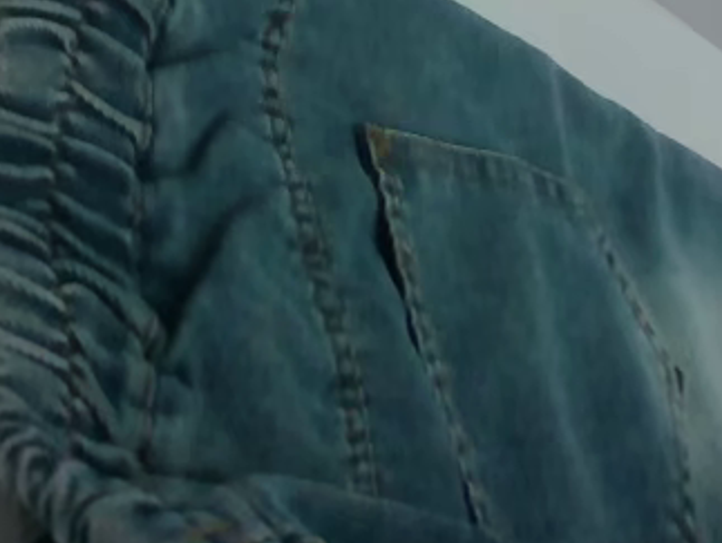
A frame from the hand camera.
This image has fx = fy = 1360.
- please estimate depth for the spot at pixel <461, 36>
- The photo places the spot at pixel <461, 36> at a depth of 16.1 in.
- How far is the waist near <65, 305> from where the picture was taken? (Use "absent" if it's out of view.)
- The photo places the waist near <65, 305> at a depth of 10.0 in.
